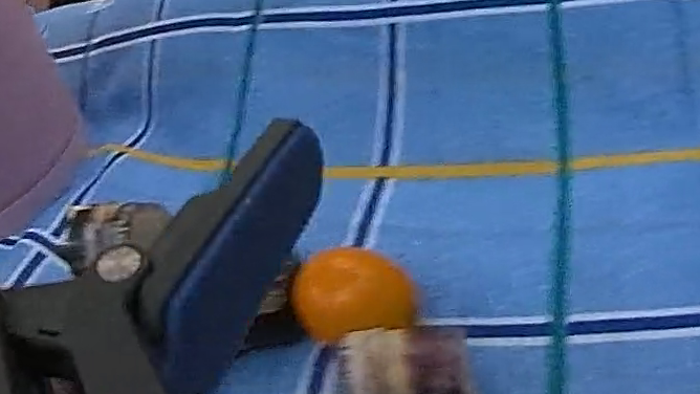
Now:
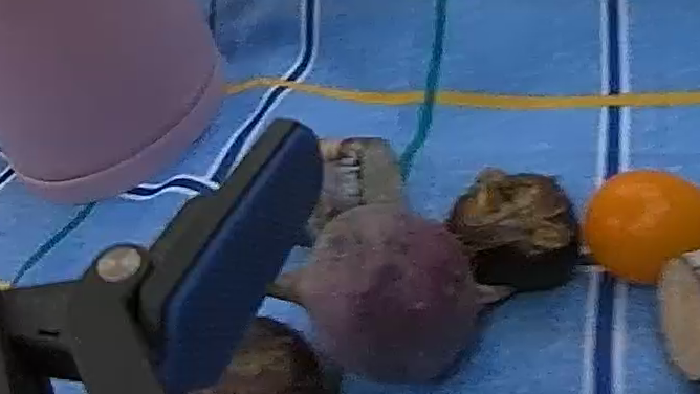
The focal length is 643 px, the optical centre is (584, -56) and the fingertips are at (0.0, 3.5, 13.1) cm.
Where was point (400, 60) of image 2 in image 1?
[214, 129]
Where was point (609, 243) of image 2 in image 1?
[311, 312]
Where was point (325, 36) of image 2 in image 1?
[161, 105]
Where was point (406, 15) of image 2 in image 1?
[220, 86]
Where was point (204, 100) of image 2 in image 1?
[62, 162]
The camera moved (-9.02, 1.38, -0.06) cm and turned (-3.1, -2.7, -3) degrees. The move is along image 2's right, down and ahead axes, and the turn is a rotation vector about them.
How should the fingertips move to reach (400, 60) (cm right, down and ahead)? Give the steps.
Match in image 1: (214, 129)
Lens distortion: too large to triangulate
Depth by eye ≈ 28.1 cm
Right of the camera ≈ -8.4 cm
Down from the camera ≈ 5.3 cm
From the fingertips = (right, down, depth) − fingertips = (-8.4, 5.3, 28.1) − (0.0, 3.5, 13.1) = (-8.4, 1.8, 15.0) cm
Between the fingers? no
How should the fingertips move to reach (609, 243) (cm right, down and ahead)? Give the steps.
Match in image 1: (311, 312)
Lens distortion: too large to triangulate
Depth by eye ≈ 17.2 cm
Right of the camera ≈ 0.7 cm
Down from the camera ≈ 8.7 cm
From the fingertips = (right, down, depth) − fingertips = (0.7, 8.7, 17.2) − (0.0, 3.5, 13.1) = (0.7, 5.2, 4.1) cm
Between the fingers? no
